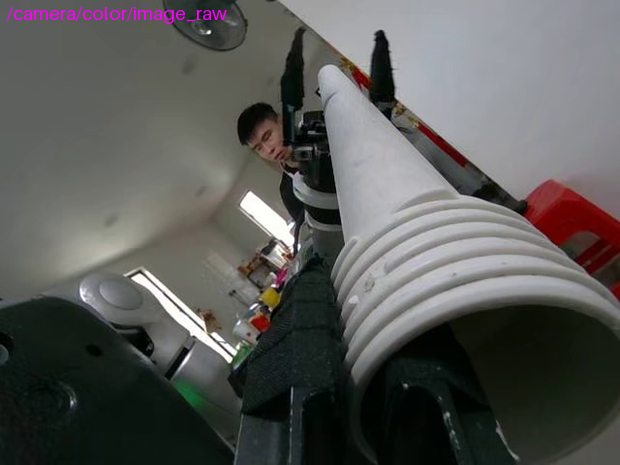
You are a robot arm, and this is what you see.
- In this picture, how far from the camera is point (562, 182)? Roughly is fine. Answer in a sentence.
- Looking through the camera, point (562, 182) is about 102 cm away.
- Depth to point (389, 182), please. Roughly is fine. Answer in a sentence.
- The depth of point (389, 182) is 10 cm.
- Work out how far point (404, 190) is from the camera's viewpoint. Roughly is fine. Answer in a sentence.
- From where the picture was taken, point (404, 190) is about 9 cm away.
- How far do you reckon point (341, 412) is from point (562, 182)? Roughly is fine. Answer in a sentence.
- Measured in 3D, the distance from point (341, 412) to point (562, 182) is 117 cm.
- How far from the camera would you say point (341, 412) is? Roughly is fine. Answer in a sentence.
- Point (341, 412) lies at roughly 6 cm from the camera.
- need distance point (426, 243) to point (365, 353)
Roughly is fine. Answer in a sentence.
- Between point (426, 243) and point (365, 353), the distance is 2 cm.
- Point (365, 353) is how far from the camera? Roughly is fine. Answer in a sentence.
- In this image, the depth of point (365, 353) is roughly 6 cm.
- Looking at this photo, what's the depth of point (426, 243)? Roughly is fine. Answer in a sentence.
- In this image, the depth of point (426, 243) is roughly 7 cm.
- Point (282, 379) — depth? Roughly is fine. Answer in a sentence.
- From the viewpoint of this photo, point (282, 379) is 6 cm away.
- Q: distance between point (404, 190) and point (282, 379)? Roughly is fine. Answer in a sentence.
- Taking depth into account, point (404, 190) and point (282, 379) are 5 cm apart.
